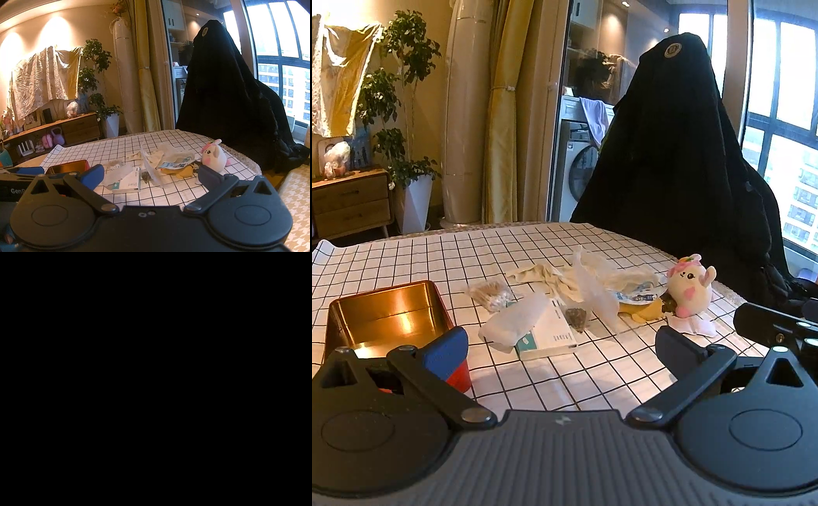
Give the depth of the white box @ (128, 183) relative to the camera. Answer in millimetres. Reply in plain English.
Relative to the camera, the white box @ (128, 183) sits at a depth of 417 mm.
Give the depth of the point at (109, 44) relative to the camera. Answer in millimetres. Reply in plain English.
Relative to the camera, the point at (109, 44) sits at a depth of 1739 mm.
Give the depth of the open gold tin @ (67, 166) relative to the camera. Answer in millimetres. Reply in plain English.
Relative to the camera, the open gold tin @ (67, 166) sits at a depth of 490 mm.
Give the depth of the point at (132, 109) relative to the camera. Answer in millimetres. Reply in plain English.
Relative to the camera, the point at (132, 109) sits at a depth of 1943 mm.
Give the depth of the point at (136, 85) relative to the camera. Answer in millimetres. Reply in plain English.
Relative to the camera, the point at (136, 85) sits at a depth of 1840 mm.
Give the depth of the point at (221, 33) relative to the camera. Answer in millimetres. Reply in plain English.
Relative to the camera, the point at (221, 33) sits at a depth of 646 mm.
